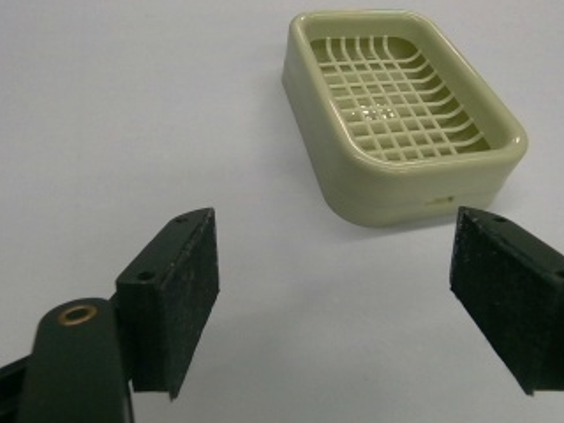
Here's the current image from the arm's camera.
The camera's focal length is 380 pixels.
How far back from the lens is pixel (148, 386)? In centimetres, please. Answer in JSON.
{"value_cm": 7.2}
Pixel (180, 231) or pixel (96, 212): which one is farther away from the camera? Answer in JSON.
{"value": "pixel (96, 212)"}
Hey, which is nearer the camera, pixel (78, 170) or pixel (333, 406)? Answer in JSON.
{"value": "pixel (333, 406)"}
